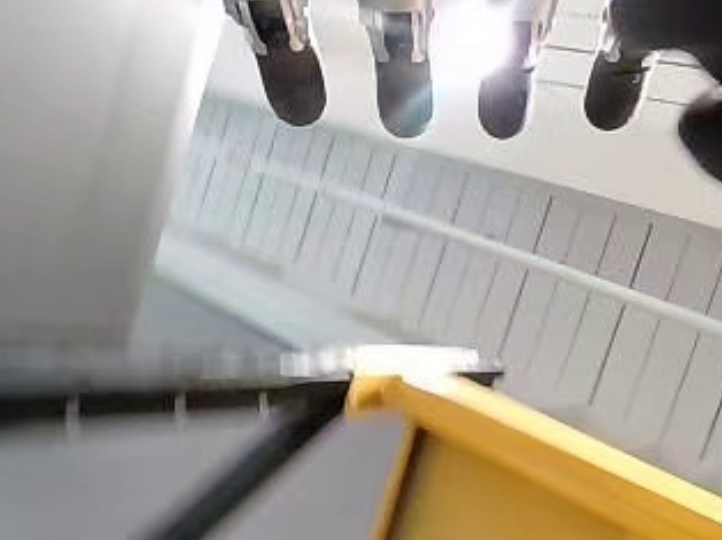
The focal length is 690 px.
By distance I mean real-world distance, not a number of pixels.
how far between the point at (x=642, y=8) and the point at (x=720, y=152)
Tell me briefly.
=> Just about 1.5 cm.
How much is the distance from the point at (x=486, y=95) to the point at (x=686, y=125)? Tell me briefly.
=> Around 9.2 cm.
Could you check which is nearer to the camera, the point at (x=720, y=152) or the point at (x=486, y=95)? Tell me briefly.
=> Looks like the point at (x=720, y=152).
